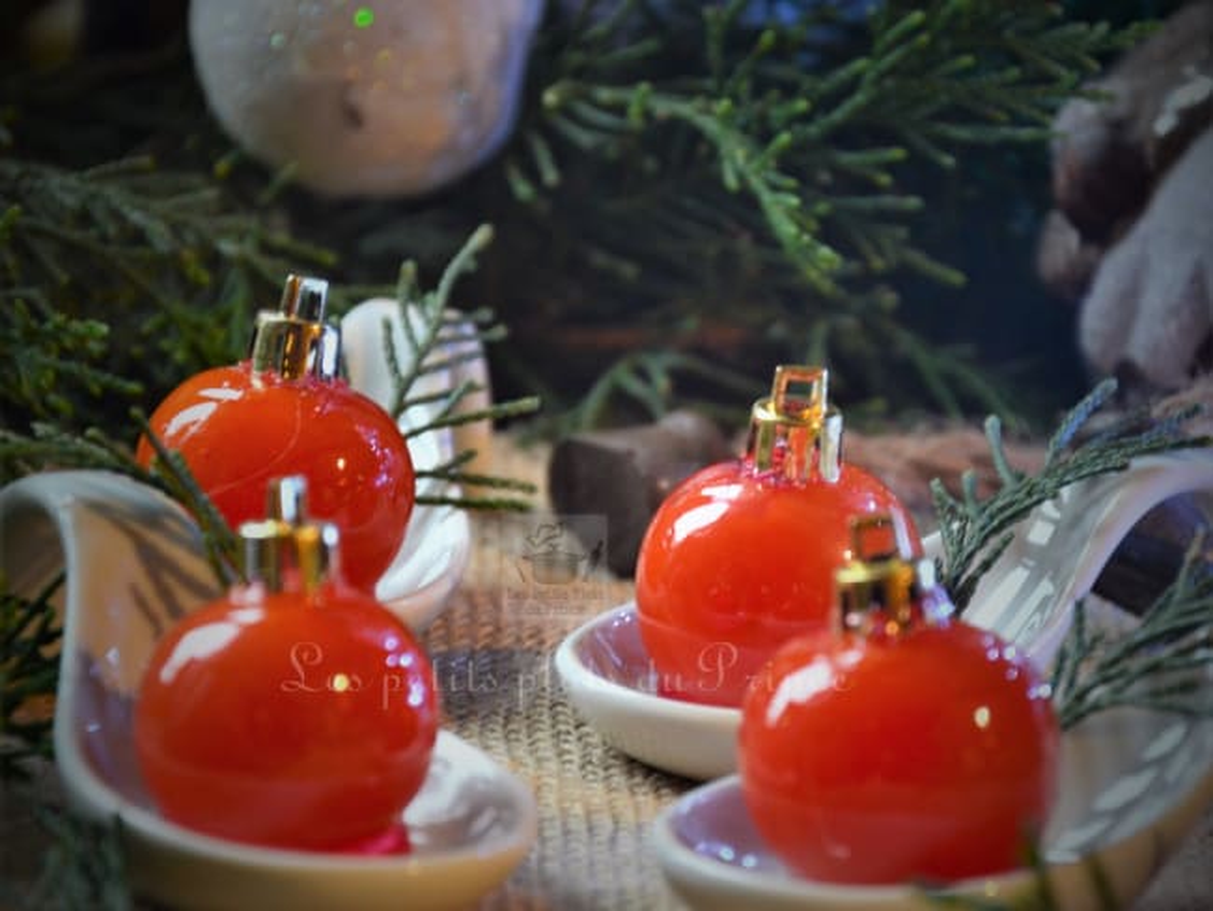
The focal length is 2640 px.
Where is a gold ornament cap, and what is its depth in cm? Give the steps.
Location: (887, 577)
Endpoints: (857, 519), (909, 624)
Apparent size = √((909 - 857)² + (624 - 519)²) = 117 px
Real size ≈ 1.0 cm
Distance = focal length × real size / apparent size = 2640 × 1.0 / 117 = 22.6 cm
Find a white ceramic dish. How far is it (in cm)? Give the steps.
Location: (435, 448)
Endpoints: (394, 303), (439, 609)
Apparent size = √((439 - 394)² + (609 - 303)²) = 309 px
Real size ≈ 3.7 cm
Distance = focal length × real size / apparent size = 2640 × 3.7 / 309 = 31.6 cm
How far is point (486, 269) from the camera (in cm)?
45.4
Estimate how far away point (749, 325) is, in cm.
44.6
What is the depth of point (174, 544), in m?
0.259
